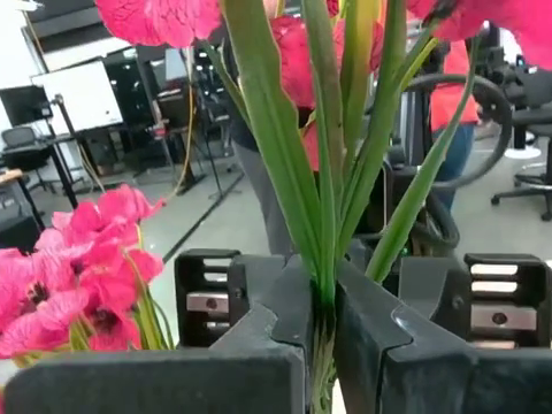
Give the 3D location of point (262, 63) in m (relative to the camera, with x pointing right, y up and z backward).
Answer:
(-0.003, 0.030, -0.078)

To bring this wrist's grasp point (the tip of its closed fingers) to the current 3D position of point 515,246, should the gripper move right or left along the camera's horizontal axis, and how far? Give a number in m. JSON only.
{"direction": "right", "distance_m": 1.357}

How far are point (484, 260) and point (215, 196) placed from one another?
13.137 ft

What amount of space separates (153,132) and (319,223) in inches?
182.10

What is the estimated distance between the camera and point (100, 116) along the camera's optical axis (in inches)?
192.41

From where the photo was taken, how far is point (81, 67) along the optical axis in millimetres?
4700

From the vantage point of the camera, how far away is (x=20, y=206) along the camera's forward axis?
3151 mm

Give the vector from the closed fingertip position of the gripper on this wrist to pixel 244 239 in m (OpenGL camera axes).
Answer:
(-0.263, -0.242, -2.882)

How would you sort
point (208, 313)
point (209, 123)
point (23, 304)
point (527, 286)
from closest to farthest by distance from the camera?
point (23, 304), point (527, 286), point (208, 313), point (209, 123)

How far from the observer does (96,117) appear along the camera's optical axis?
4891mm

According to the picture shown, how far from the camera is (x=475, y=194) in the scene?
9.176 ft

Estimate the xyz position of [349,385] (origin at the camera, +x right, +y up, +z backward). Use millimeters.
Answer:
(15, -38, -77)

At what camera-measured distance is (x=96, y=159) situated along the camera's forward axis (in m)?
5.094

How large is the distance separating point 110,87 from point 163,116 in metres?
1.139

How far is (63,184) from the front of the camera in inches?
162.70

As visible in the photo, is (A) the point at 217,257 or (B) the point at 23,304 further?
(A) the point at 217,257

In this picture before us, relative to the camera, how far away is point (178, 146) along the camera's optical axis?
4544 millimetres

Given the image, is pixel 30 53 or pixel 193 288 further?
pixel 30 53

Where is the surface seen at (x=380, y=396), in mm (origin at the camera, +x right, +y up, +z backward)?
(17, -30, -59)

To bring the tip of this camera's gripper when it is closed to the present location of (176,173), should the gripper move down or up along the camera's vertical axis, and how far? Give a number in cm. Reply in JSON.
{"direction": "up", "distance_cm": 45.6}

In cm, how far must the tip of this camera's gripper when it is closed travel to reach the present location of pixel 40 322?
10.3

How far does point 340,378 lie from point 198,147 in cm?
457.1

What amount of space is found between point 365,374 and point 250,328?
0.89 inches

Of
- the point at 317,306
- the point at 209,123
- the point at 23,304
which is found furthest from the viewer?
the point at 209,123

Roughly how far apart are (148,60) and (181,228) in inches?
96.48

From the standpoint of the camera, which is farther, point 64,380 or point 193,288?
point 193,288

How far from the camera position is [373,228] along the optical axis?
0.214 meters
